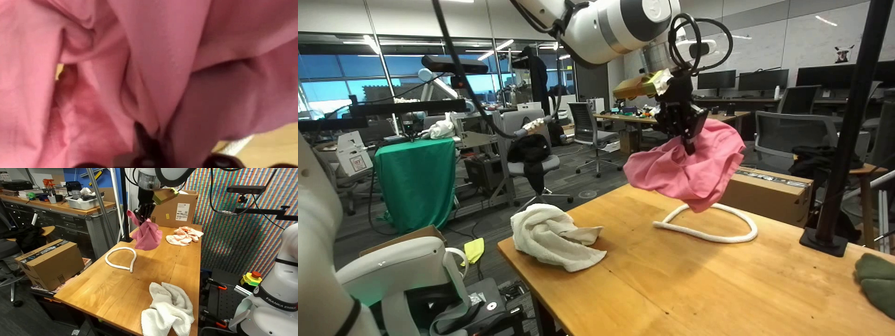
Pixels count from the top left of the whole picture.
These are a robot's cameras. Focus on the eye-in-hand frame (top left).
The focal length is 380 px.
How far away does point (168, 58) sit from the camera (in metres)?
0.145

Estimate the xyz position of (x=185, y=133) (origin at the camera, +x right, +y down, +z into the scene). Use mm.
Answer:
(13, 19, 146)

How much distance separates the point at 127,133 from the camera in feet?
0.550

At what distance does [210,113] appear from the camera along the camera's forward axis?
150mm

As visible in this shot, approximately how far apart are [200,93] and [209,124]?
1.4cm

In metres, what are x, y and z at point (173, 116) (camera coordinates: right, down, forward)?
(0.009, 0.013, 0.150)

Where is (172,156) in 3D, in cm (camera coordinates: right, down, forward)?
(0.8, 2.7, 14.4)

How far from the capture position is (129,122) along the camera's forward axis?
166 mm

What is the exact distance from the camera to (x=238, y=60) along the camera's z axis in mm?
162

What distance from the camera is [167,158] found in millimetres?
143

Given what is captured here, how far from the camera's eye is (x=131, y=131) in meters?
0.165

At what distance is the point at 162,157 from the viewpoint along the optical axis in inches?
5.36

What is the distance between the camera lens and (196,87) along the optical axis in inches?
6.13
